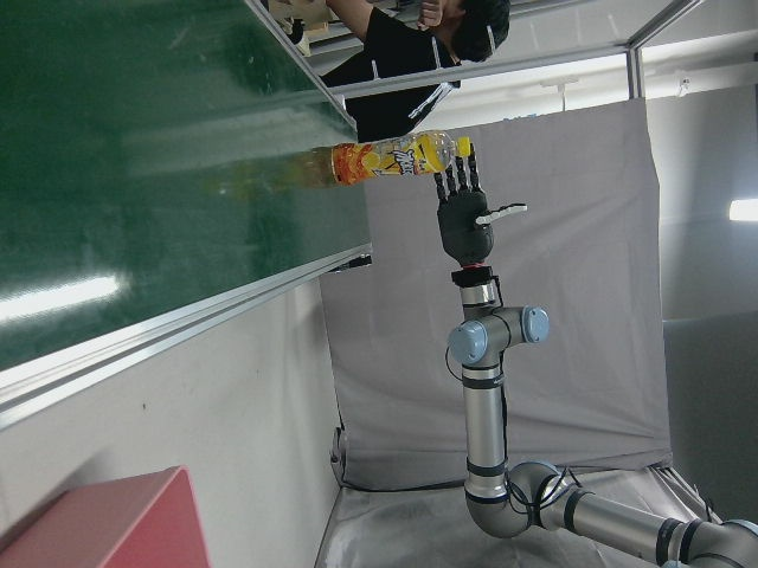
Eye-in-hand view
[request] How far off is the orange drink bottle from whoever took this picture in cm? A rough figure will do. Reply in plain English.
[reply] Seen from the camera, the orange drink bottle lies at a depth of 88 cm.
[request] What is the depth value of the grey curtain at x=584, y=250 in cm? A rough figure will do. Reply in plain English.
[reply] Measured from the camera, the grey curtain at x=584, y=250 is 147 cm away.
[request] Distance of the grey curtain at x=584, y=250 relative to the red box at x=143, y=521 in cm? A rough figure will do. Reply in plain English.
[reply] The segment joining the red box at x=143, y=521 and the grey curtain at x=584, y=250 has a length of 127 cm.
